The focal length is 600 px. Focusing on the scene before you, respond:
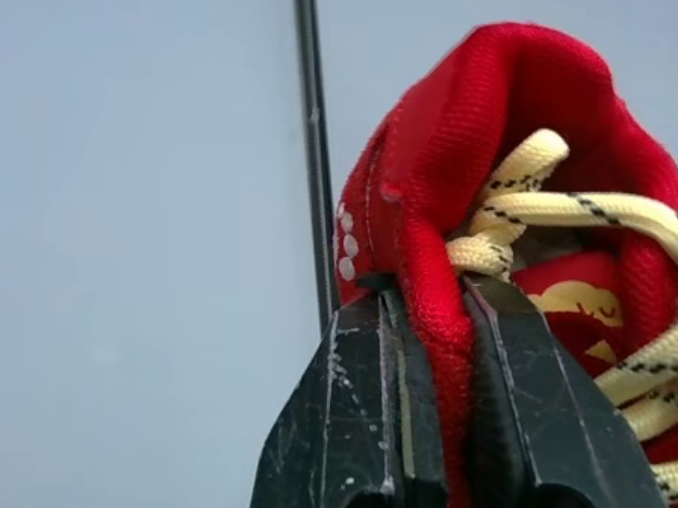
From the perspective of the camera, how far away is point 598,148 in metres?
0.095

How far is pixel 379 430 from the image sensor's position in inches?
2.47

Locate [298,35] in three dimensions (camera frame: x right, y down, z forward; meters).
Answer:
(-0.050, -0.285, 0.784)

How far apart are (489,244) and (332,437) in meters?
0.043

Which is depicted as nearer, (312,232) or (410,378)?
(410,378)

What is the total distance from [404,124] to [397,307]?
0.031 m

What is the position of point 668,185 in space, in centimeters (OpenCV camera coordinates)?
(5.2, -1.1, 9.2)

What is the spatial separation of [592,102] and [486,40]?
2.0cm

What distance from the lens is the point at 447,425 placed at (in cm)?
7.5

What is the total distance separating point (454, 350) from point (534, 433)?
16 millimetres

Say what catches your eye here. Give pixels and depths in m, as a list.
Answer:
- small red shoe (551, 100): 0.092 m

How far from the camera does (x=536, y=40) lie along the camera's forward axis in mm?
88

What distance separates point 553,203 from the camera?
3.52 inches

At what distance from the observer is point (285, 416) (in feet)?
0.225

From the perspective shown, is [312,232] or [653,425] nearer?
[653,425]

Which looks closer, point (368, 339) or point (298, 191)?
point (368, 339)

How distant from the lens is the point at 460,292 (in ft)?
0.278

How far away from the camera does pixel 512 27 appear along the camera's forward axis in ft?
0.291
